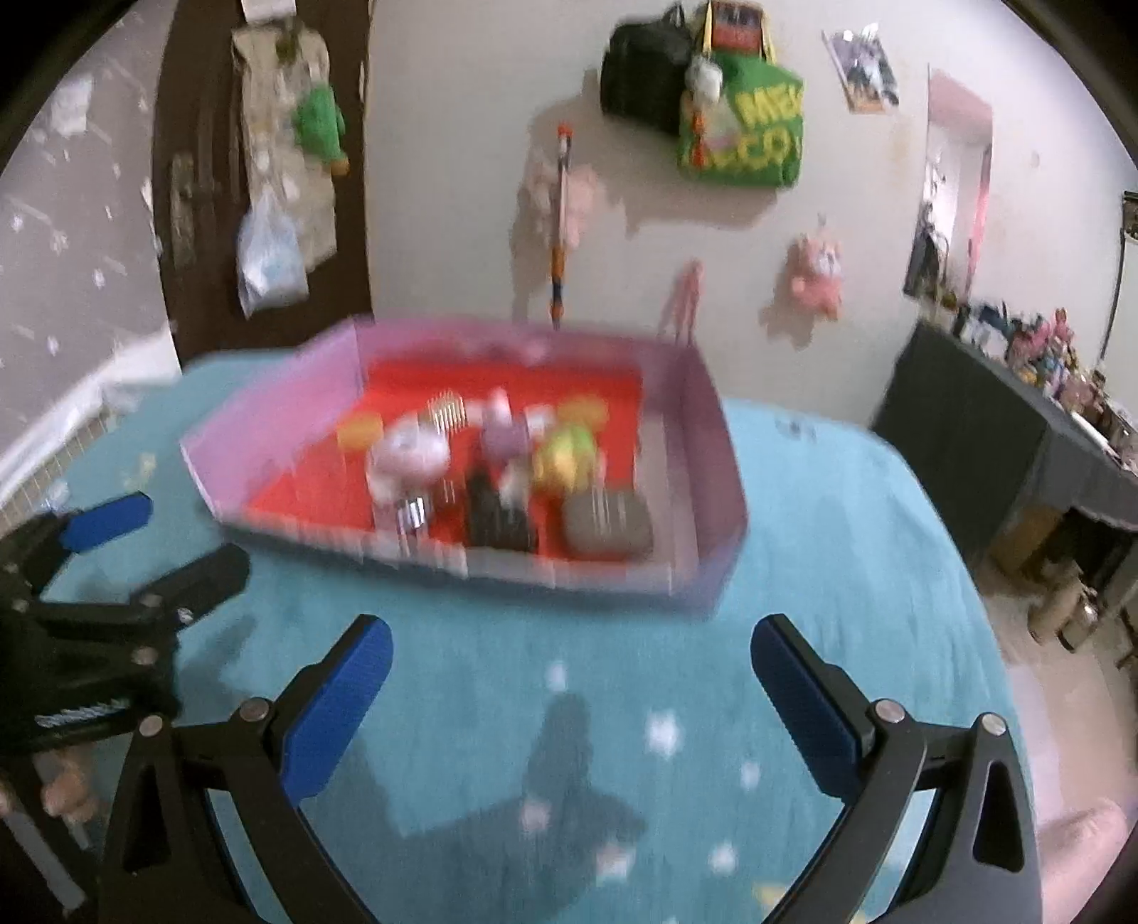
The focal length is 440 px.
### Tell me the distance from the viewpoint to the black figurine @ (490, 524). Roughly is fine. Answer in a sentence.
The black figurine @ (490, 524) lies at roughly 22 centimeters from the camera.

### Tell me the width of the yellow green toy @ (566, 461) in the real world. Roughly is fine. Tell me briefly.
The yellow green toy @ (566, 461) is approximately 4 centimeters in width.

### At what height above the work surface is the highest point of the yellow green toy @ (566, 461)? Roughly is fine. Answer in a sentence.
Measured up from the work surface, the highest point of the yellow green toy @ (566, 461) is at 4 centimeters.

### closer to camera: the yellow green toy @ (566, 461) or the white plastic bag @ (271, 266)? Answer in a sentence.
Of the white plastic bag @ (271, 266) and the yellow green toy @ (566, 461), the one nearer the lens is the yellow green toy.

